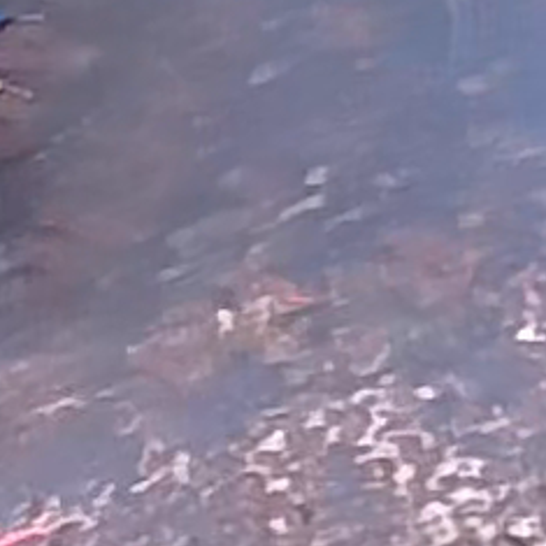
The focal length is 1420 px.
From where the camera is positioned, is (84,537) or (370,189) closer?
(84,537)

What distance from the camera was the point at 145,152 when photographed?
42.8 cm

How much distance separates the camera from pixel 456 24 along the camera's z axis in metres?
0.450

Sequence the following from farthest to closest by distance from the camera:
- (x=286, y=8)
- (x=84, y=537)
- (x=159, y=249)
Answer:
1. (x=286, y=8)
2. (x=159, y=249)
3. (x=84, y=537)

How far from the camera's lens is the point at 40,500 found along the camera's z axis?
0.376 meters

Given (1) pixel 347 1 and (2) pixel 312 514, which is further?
(1) pixel 347 1

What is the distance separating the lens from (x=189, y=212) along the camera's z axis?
0.418 metres

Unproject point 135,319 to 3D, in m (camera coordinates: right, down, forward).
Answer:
(-0.039, 0.013, 0.402)

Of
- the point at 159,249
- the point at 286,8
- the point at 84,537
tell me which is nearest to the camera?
the point at 84,537

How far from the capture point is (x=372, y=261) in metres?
0.411

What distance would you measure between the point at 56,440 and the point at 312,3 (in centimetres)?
16.6

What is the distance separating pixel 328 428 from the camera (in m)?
0.386

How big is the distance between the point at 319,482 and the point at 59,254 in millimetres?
100

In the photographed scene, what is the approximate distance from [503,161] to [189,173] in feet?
0.303

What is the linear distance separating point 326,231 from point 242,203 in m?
0.026

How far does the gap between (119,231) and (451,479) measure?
11.7 cm

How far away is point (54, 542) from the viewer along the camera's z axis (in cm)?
37.0

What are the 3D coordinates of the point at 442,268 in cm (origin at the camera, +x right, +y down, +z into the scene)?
(4.8, -0.2, 40.9)

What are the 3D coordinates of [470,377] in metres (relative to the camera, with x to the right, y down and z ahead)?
(0.053, 0.028, 0.393)

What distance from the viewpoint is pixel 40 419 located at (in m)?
0.387

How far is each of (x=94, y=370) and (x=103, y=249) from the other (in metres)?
0.038

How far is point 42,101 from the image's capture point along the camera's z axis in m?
0.436
